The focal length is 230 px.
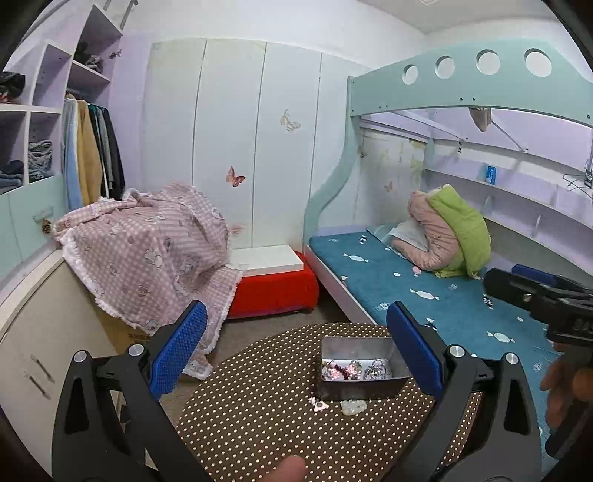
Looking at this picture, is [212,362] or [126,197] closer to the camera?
[126,197]

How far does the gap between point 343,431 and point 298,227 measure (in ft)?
4.78

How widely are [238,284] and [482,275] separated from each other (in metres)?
1.66

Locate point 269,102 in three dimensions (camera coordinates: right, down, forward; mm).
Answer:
(-174, -866, 1258)

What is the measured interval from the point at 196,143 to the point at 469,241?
1777 mm

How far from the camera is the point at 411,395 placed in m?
0.29

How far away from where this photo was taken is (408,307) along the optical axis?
3.149ft

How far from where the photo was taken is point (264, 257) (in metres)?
1.46

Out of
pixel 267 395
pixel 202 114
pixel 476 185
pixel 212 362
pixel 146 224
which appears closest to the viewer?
pixel 267 395

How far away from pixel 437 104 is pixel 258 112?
103.3cm

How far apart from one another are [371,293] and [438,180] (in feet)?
4.34

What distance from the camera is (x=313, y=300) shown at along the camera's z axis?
148.9cm

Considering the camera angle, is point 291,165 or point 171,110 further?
point 291,165

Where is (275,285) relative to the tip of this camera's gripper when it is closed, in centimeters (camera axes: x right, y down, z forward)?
(-12.5, 24.4, 120.7)

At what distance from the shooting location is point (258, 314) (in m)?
1.38

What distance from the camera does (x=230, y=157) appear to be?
1.32 meters

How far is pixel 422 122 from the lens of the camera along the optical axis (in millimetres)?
1184

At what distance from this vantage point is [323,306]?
1.61 metres

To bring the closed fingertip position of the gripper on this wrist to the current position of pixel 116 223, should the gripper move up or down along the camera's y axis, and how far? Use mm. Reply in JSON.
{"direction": "up", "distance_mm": 92}

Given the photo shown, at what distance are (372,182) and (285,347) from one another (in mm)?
1572

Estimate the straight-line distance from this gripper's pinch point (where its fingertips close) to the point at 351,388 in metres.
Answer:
0.25

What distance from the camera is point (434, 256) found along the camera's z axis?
120.9cm

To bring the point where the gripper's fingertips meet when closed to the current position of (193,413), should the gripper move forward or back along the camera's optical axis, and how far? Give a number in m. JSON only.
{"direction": "forward", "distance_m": 0.117}

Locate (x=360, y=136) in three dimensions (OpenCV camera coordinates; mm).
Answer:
(473, -755, 1526)

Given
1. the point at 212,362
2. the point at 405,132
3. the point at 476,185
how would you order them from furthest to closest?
the point at 405,132 → the point at 476,185 → the point at 212,362

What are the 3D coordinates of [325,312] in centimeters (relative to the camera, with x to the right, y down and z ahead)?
(20.7, 52.1, 154.3)

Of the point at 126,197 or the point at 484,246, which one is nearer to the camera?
the point at 126,197
